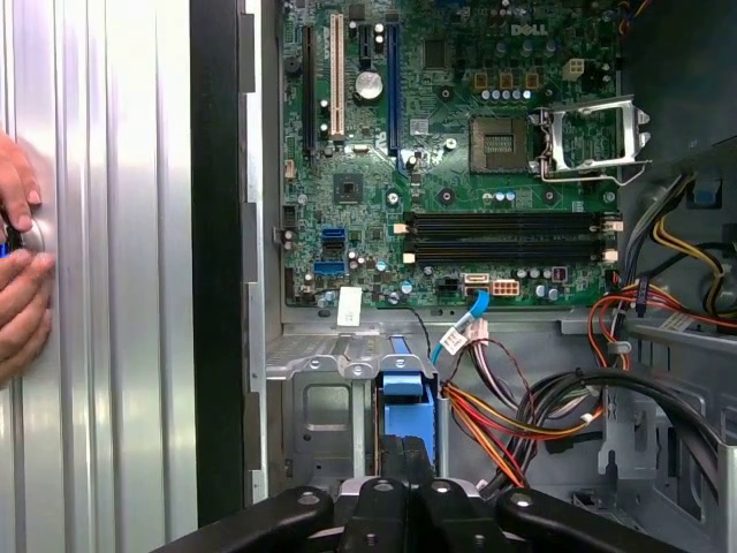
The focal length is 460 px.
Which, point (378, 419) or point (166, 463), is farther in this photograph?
point (166, 463)

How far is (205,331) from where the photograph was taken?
0.179m

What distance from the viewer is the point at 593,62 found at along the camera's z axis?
330mm

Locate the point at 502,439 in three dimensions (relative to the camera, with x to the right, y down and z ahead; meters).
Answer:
(0.093, 0.108, 0.313)

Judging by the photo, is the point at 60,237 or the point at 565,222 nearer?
the point at 565,222

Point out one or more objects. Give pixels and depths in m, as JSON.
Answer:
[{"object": "disk", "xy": [410, 398], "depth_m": 0.197}]

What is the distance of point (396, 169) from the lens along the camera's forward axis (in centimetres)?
33.4

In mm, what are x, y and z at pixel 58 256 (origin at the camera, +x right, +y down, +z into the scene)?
(-244, -21, 354)

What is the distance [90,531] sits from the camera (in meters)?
0.355

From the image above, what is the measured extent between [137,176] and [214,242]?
221 millimetres

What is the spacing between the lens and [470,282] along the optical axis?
1.084 ft

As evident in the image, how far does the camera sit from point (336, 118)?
0.326 meters

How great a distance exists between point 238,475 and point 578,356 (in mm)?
271

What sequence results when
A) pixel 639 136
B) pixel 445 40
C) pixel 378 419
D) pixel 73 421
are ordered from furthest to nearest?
pixel 73 421 > pixel 445 40 > pixel 639 136 > pixel 378 419

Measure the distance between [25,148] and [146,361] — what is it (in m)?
0.192

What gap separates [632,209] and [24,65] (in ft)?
1.586

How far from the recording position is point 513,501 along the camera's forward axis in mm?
104

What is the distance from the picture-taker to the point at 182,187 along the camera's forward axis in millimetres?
352
